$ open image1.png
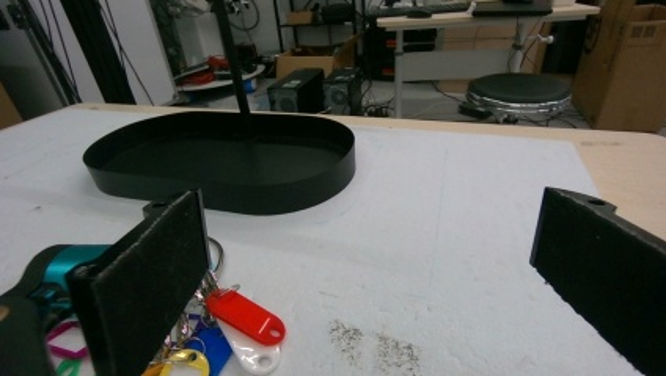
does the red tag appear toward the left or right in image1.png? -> left
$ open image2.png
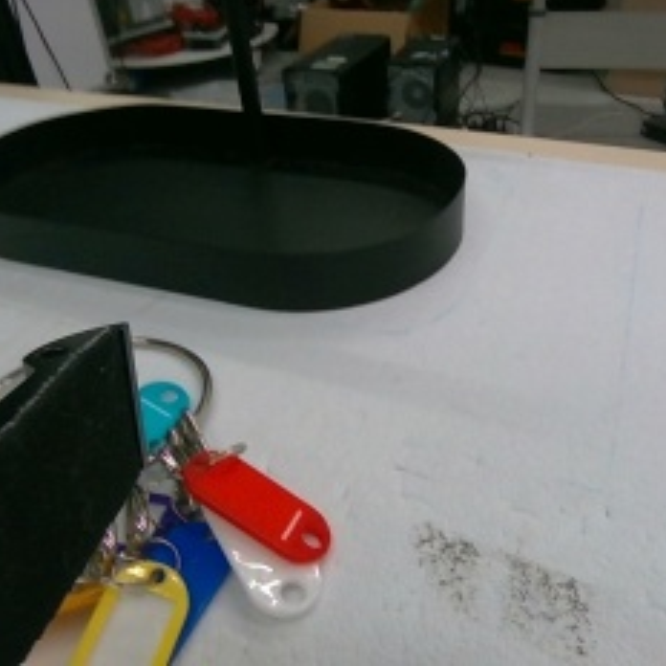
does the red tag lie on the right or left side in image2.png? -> left
